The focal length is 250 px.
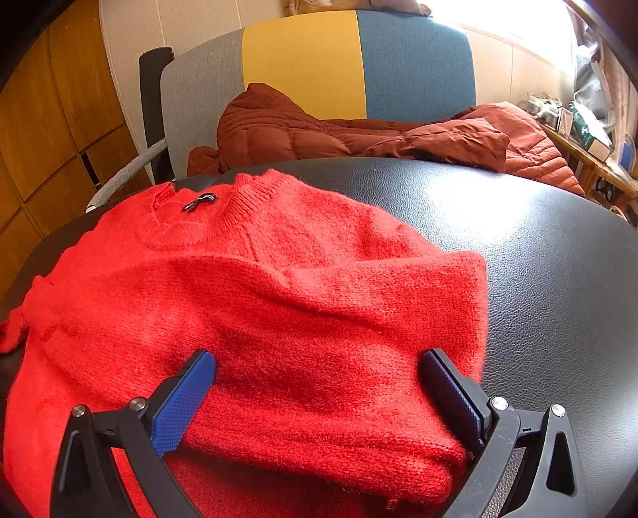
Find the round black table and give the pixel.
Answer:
[550,279]

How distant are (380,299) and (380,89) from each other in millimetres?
753

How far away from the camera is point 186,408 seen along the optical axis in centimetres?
7.6

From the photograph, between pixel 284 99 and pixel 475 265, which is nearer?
pixel 475 265

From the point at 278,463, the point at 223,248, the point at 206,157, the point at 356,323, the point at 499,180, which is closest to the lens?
the point at 278,463

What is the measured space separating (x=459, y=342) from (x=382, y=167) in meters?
0.216

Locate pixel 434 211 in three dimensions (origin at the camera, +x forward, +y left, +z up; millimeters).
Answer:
(192, -103, 58)

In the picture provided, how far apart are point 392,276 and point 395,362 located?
0.136 feet

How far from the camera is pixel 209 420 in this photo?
0.085 m

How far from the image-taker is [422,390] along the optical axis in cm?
9.3

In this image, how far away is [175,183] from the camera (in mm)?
304

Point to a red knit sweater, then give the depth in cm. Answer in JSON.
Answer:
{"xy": [279, 303], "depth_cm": 11.4}

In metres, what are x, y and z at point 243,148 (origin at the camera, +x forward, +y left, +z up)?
(0.442, 0.155, 0.270)

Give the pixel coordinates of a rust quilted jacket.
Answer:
[359, 132]

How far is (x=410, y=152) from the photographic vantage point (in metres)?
0.278

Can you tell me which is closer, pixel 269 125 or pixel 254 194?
pixel 254 194

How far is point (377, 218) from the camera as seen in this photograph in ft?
0.558

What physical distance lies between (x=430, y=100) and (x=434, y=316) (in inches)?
30.68

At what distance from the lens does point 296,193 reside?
0.653ft

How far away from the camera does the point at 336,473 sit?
0.062m
